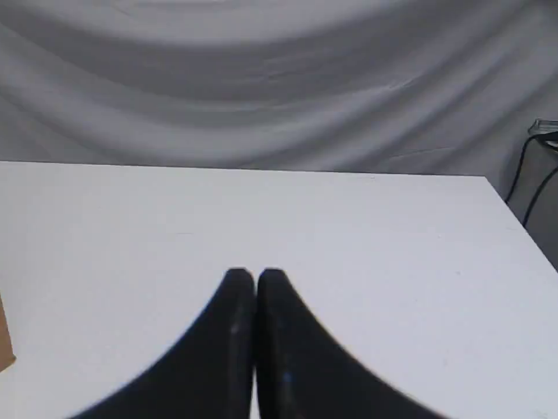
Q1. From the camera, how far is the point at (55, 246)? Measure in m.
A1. 0.519 m

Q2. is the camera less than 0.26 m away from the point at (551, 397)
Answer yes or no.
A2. no

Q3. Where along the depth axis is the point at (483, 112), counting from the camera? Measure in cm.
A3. 119.9 cm

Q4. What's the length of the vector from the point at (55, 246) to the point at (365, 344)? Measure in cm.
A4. 31.2 cm

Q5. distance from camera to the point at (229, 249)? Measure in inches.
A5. 20.4 in

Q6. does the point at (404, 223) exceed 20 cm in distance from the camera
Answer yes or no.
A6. yes

